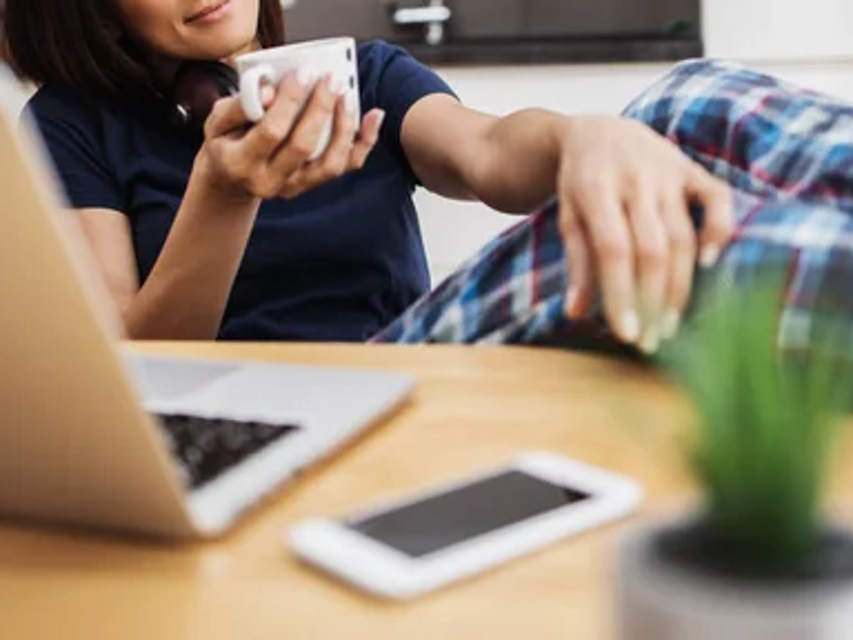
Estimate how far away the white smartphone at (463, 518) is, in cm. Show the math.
Opposite edges: (323, 571), (628, 478)
True span across the view ≈ 13.1 cm
Span in pixels = √((628 − 323)² + (571 − 478)²) = 319 px
Focal length ≈ 1290 px
Distance = focal length × true span ÷ span in pixels = 1290 × 13.1 ÷ 319 = 53.0 cm
